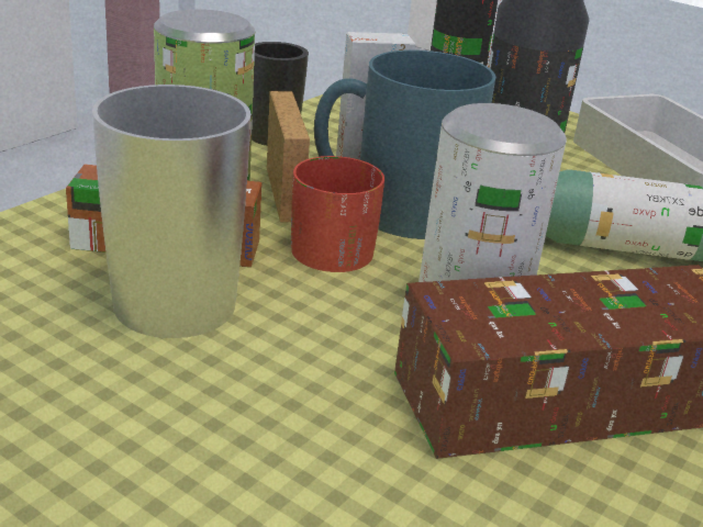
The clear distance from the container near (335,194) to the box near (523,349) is 10.5 cm.
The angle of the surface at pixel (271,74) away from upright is 2°.
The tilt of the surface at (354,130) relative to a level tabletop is 90°.
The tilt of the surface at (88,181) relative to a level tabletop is 0°.
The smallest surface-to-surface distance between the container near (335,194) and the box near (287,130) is 1.4 cm.
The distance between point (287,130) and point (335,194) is 8.4 cm.
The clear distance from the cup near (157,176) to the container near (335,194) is 5.1 cm.
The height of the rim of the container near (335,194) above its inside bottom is 4.9 cm.
